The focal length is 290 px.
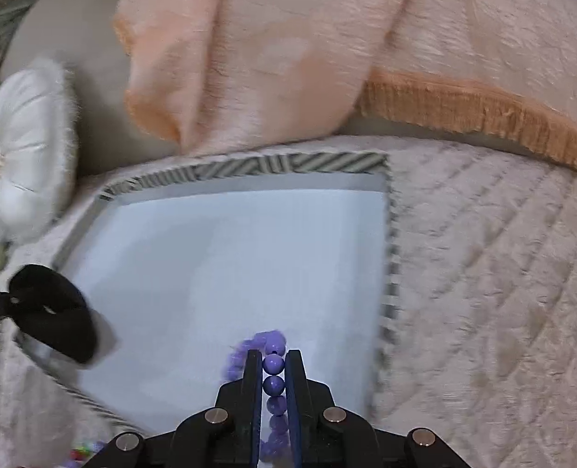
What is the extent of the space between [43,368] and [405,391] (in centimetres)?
32.0

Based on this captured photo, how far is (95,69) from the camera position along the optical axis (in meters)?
0.360

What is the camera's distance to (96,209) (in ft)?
0.985

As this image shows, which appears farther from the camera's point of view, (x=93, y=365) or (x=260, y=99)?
(x=260, y=99)

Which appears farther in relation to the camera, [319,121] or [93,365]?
[319,121]

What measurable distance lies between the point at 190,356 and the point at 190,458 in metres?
0.126

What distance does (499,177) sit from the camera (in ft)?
0.733

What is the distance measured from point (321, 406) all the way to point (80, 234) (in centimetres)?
33.0

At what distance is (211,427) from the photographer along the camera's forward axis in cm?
6.4

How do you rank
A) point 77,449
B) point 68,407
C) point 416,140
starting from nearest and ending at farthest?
1. point 77,449
2. point 68,407
3. point 416,140

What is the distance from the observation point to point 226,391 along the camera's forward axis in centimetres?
8.5

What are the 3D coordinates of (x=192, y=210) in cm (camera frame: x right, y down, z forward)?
(-9.5, -2.6, 27.6)

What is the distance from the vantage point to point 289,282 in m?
0.191

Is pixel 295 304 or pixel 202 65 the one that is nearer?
pixel 295 304

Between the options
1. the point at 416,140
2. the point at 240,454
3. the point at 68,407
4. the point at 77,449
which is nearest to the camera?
the point at 240,454

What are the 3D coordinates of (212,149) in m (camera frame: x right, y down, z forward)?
(-0.098, -0.116, 0.365)

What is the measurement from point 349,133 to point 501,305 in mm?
239

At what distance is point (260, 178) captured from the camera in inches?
10.22

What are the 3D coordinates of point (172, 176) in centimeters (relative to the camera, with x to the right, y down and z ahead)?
(-12.0, -6.5, 28.3)

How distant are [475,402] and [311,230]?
164 millimetres

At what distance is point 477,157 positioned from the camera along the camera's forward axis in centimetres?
25.0

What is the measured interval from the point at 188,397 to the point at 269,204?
168 millimetres

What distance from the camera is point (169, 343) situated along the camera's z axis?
17.8 centimetres
